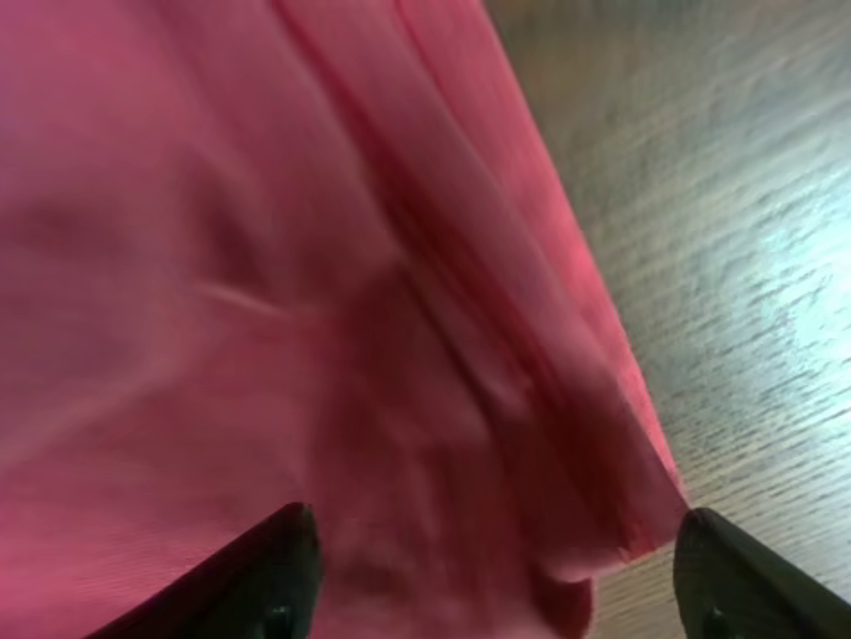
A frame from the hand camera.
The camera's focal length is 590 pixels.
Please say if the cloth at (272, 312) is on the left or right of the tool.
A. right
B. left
B.
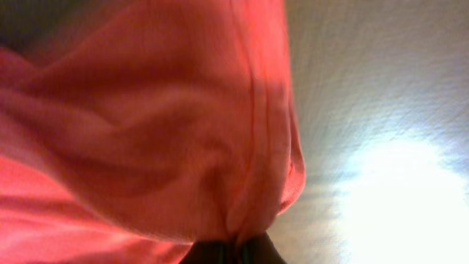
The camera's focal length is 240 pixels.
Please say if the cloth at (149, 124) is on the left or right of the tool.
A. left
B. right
A.
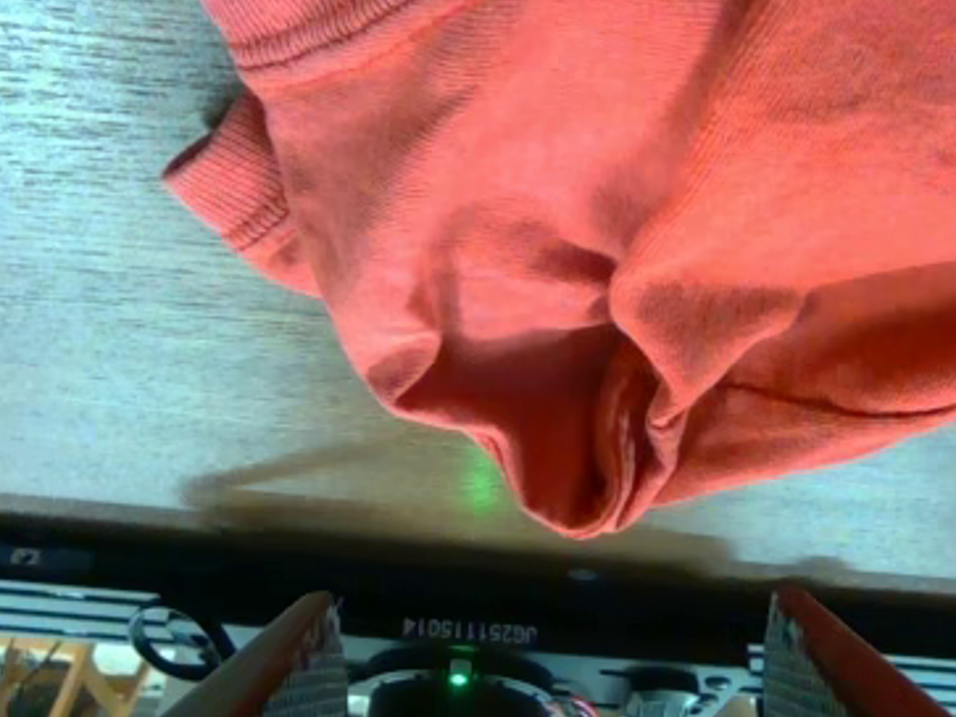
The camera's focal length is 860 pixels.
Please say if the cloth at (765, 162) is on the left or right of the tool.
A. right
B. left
A.
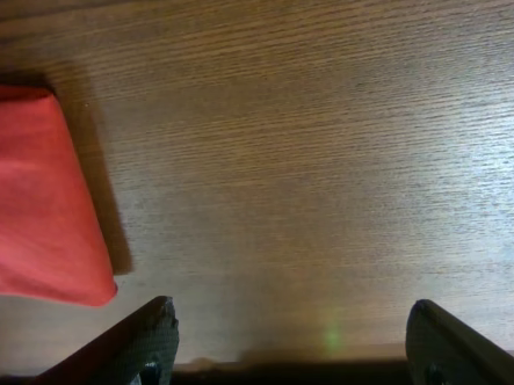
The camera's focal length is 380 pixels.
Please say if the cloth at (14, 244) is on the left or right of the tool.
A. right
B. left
B.
